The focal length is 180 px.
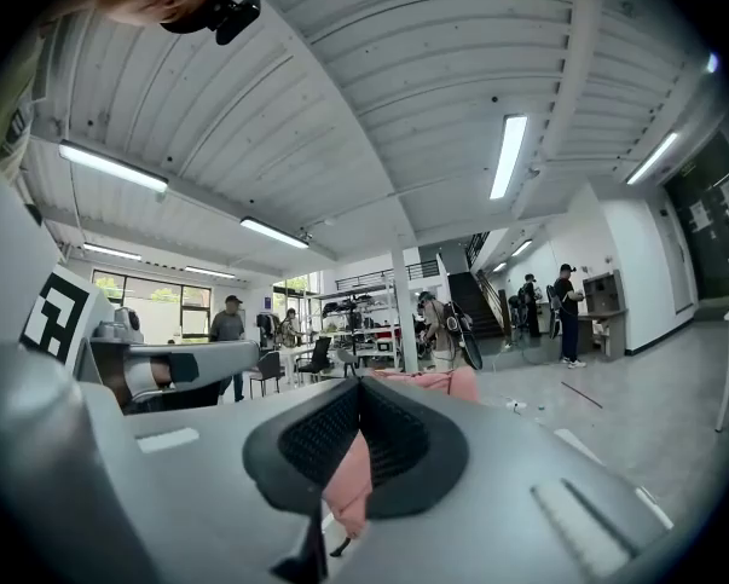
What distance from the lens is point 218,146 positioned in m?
1.18

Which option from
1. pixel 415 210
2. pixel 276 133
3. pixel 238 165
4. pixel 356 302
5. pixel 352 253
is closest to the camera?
pixel 276 133

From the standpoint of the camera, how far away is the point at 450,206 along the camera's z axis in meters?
2.67

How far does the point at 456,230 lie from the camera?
3.20 metres

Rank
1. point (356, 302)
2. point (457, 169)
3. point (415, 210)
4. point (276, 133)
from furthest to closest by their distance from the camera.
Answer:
point (356, 302), point (415, 210), point (457, 169), point (276, 133)

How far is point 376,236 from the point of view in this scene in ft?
11.52

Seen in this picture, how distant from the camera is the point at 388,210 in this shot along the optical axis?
271.2cm

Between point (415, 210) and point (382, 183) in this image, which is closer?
point (382, 183)

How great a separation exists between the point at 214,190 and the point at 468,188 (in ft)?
11.18

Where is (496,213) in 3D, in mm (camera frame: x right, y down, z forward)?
(2493, -1472, 2867)

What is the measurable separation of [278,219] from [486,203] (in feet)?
11.25

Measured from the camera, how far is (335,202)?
2.40 m

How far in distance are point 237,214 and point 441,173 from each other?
2.73 meters

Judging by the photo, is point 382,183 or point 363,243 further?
point 363,243

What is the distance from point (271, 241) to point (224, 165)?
6.055ft

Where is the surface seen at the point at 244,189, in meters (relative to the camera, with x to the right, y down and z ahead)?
(-1.473, -1.265, 1.830)

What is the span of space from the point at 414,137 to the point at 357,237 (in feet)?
7.17

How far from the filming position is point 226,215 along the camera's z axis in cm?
195.5

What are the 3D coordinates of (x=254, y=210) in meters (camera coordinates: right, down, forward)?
(-1.584, -1.167, 2.268)

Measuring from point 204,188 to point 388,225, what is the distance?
111.06 inches

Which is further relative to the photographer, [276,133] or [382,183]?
[382,183]

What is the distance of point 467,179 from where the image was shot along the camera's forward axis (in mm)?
2058

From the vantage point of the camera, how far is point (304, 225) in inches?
112.45
